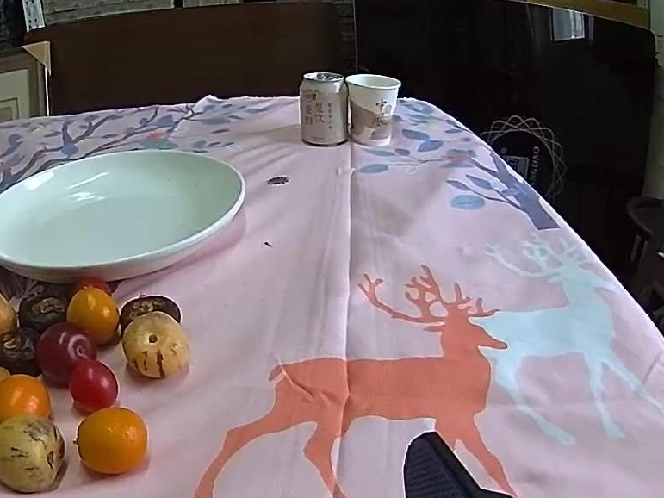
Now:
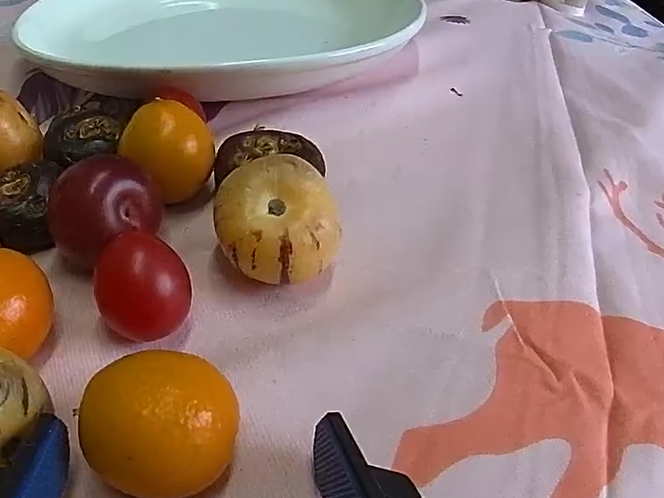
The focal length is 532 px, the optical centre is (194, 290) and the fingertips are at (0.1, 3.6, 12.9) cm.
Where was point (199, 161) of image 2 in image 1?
[111, 320]
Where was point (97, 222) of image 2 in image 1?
[66, 357]
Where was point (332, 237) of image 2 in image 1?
[183, 350]
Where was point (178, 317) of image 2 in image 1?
[113, 398]
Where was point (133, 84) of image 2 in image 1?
[64, 275]
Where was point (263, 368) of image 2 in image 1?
[157, 415]
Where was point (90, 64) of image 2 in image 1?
[37, 265]
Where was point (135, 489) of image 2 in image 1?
[106, 468]
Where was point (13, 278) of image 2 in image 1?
[29, 388]
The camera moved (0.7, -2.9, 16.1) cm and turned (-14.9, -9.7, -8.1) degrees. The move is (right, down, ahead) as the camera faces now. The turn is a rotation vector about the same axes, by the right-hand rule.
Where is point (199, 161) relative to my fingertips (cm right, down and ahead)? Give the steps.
Same point in image 1: (111, 320)
Lens distortion: too large to triangulate
Depth ≈ 18.6 cm
Right of the camera = (x - centre x) · depth / focal length = (199 - 194) · 18.6 / 532 = 0.2 cm
Down from the camera = (y - centre y) · depth / focal length = (161 - 290) · 18.6 / 532 = -4.5 cm
From the fingertips = (right, down, depth) - fingertips = (0.2, -4.5, 18.6) - (0.1, 3.6, 12.9) = (0.1, -8.1, 5.7) cm
Is that point where the fingertips would close? no
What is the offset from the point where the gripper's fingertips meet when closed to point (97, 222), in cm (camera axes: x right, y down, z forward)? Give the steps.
Same point in image 1: (66, 357)
Lens distortion: too large to triangulate
Depth ≈ 15.9 cm
Right of the camera = (x - centre x) · depth / focal length = (97 - 194) · 15.9 / 532 = -2.9 cm
Down from the camera = (y - centre y) · depth / focal length = (222 - 290) · 15.9 / 532 = -2.0 cm
From the fingertips = (right, down, depth) - fingertips = (-2.9, -2.0, 15.9) - (0.1, 3.6, 12.9) = (-3.0, -5.6, 3.0) cm
Is that point where the fingertips would close? no
